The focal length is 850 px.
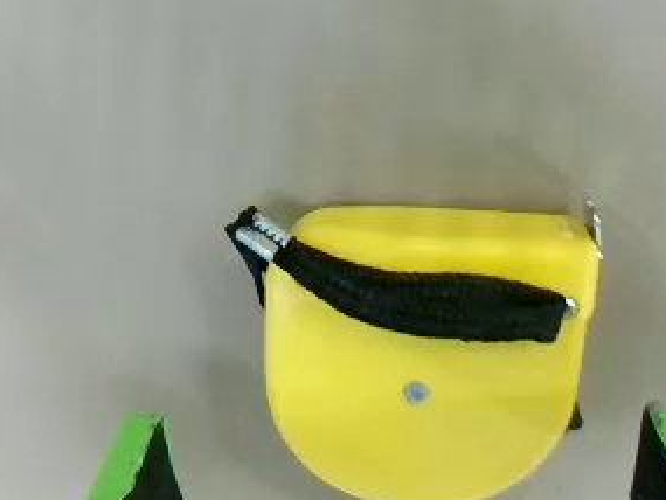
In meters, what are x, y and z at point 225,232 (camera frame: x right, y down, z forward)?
(-0.021, -0.003, 0.167)

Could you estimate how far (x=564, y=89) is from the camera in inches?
5.93

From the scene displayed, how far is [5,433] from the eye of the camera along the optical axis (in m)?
0.192

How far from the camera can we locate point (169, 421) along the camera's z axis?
0.607ft

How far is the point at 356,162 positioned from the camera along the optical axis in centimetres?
15.9

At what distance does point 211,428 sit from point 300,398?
39 millimetres

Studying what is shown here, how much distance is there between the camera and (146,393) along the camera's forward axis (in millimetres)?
183

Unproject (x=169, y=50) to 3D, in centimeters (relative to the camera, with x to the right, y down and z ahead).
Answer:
(-3.1, -3.7, 15.5)

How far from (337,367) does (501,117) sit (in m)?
0.055

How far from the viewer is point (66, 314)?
0.178 metres

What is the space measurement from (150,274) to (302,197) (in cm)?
3.6

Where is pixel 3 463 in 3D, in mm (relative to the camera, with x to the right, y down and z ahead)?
(-82, 54, 196)

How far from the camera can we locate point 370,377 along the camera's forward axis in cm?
15.0

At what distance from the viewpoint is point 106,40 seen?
0.156m

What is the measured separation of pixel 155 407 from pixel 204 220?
1.83 inches

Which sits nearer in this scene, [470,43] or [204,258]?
[470,43]

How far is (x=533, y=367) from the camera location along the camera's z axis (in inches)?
5.78

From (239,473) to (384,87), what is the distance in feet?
0.305

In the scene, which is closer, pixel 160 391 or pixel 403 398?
pixel 403 398

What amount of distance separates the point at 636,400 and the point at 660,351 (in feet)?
0.041
